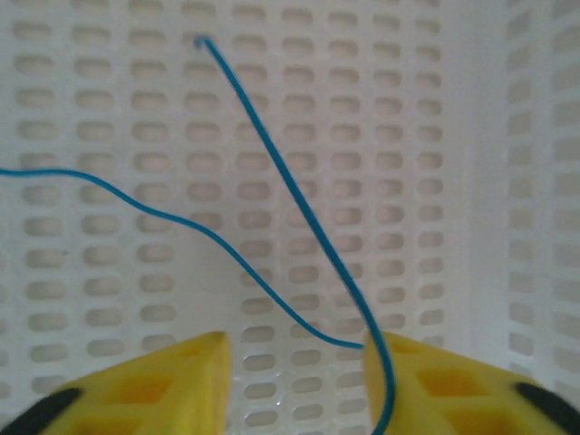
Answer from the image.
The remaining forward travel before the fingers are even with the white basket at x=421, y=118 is 56 mm.
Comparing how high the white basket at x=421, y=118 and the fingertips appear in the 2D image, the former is higher.
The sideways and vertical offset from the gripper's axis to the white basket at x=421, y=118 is 43 mm to the right and 50 mm up.
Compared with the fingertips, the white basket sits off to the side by 43 mm to the right.
